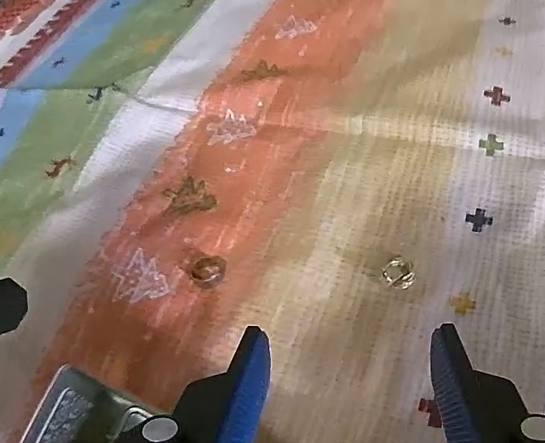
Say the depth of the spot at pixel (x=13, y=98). Roughly 47.0 cm from the viewpoint.
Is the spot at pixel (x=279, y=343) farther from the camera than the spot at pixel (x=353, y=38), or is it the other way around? The more distant is the spot at pixel (x=353, y=38).
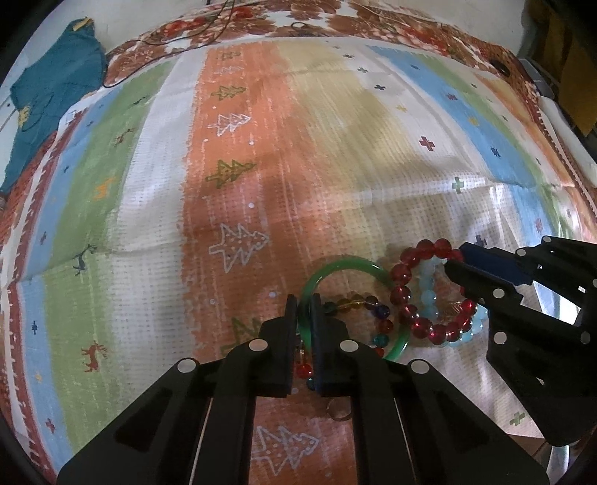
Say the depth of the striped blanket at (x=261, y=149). Roughly 18.1 cm from the viewpoint.
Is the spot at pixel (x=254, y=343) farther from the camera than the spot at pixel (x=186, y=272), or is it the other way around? The more distant is the spot at pixel (x=186, y=272).
